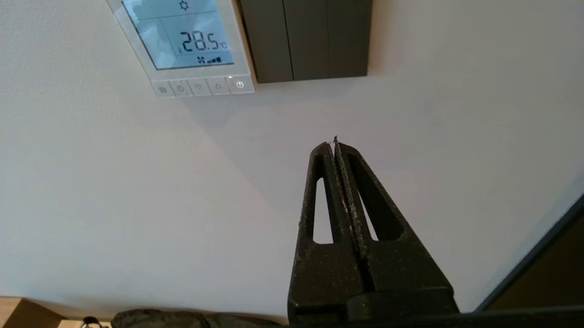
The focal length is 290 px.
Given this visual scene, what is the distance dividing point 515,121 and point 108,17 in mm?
347

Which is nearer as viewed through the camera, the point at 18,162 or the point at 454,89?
the point at 454,89

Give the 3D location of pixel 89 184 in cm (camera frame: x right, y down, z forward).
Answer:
(-24.9, 2.3, 35.5)

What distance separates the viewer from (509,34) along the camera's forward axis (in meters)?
0.211

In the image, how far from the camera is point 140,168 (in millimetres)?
326

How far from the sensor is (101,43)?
224mm

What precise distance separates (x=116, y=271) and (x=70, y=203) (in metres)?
0.213

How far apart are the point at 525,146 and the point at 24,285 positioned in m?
0.916

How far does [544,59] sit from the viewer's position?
0.222 metres

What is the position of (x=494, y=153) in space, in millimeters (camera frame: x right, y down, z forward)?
(204, -13, 298)

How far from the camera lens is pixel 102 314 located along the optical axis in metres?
0.709

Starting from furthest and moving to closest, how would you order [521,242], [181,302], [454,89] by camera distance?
[181,302], [521,242], [454,89]

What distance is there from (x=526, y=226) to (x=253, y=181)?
0.351 metres

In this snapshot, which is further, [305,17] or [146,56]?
[146,56]

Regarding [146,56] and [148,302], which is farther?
[148,302]

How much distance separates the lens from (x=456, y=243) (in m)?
0.411

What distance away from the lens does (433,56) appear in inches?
8.89

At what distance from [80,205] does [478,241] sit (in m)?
0.543

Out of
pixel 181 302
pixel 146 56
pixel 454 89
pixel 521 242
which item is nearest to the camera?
pixel 146 56

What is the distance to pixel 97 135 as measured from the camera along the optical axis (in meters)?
0.298

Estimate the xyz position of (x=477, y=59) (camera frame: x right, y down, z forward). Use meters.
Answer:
(0.143, -0.083, 0.227)

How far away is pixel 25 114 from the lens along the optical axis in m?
0.284

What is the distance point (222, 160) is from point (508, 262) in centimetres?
44.0
